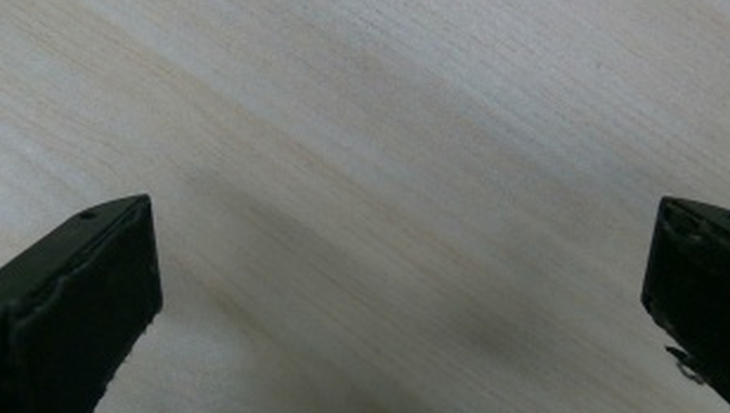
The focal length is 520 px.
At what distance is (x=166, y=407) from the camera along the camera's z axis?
11.6 centimetres

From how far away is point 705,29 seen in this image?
122 mm

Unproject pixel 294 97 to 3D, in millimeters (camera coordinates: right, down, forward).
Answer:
(-16, -25, 116)

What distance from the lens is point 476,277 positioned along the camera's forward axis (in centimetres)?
12.0

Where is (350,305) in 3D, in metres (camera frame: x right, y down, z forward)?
(-0.003, 0.022, 0.118)

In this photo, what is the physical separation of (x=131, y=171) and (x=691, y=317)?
111 mm

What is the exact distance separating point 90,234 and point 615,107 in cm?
11.3

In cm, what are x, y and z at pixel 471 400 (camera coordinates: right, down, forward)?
(2.4, 4.4, 12.0)

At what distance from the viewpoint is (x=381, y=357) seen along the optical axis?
0.390 feet

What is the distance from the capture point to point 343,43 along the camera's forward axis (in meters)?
0.116

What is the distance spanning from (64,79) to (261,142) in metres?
0.046

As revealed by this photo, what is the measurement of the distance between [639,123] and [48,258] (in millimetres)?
123

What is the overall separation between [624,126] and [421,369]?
2.93 inches

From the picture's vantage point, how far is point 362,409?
0.390ft

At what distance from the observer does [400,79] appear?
118 mm

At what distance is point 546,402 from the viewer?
0.399 ft

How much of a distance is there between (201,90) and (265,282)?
4.6cm

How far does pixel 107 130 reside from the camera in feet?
0.372
